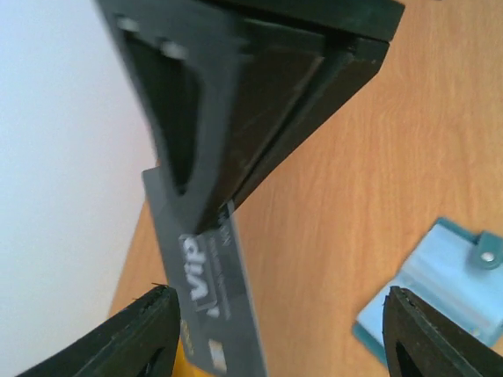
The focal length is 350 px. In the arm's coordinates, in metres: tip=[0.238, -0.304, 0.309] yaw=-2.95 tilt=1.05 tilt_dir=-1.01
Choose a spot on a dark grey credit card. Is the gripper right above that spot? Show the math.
Dark grey credit card: at (204, 264)
Where the gripper would land: (454, 351)
Offset right in the image ~ -0.029 m
Offset up in the image ~ 0.015 m
Image right, in the arm's axes = (cos(yaw), sin(yaw)) = (cos(-2.95), sin(-2.95)) = (-0.982, -0.190)
Image up, in the arm's axes = (-sin(yaw), cos(yaw)) = (0.190, -0.982)
Move = offset right * image right + offset up * image up = -0.029 * (-0.982, -0.190) + 0.015 * (0.190, -0.982) = (0.031, -0.009) m
Target = tip + move = (0.238, -0.304) + (0.031, -0.009) = (0.269, -0.313) m
Length of the move = sqrt(0.031**2 + (-0.009)**2) = 0.032 m
Lined up (within 0.02 m)? 0.032 >= 0.02, so no
